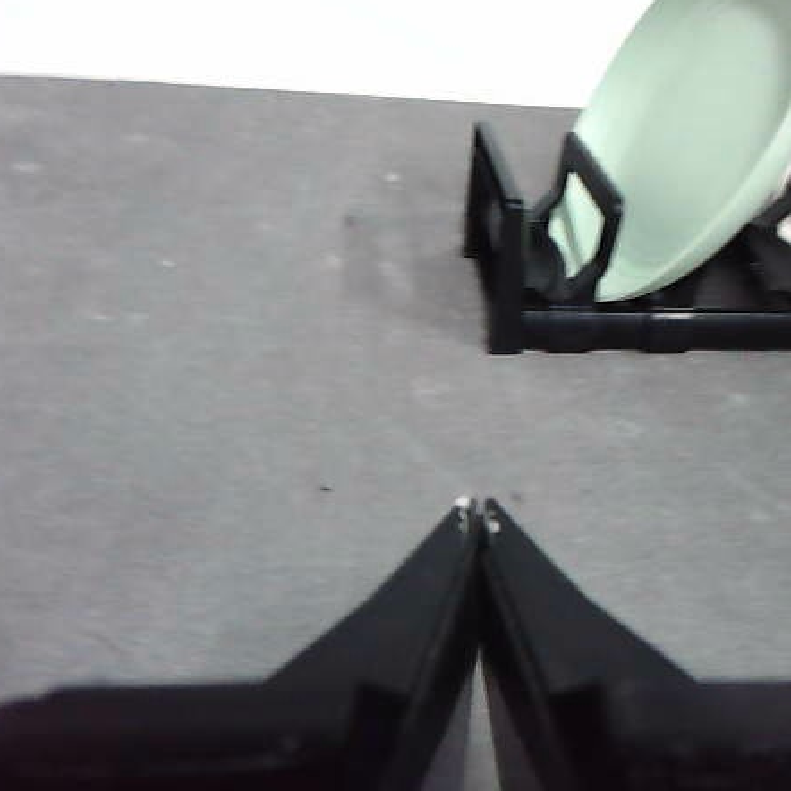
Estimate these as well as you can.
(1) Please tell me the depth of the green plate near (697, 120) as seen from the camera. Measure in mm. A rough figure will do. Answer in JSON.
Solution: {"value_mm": 420}
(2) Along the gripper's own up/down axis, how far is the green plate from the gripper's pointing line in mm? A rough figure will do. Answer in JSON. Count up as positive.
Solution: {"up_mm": 42}
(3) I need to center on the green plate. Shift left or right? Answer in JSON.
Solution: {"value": "right"}
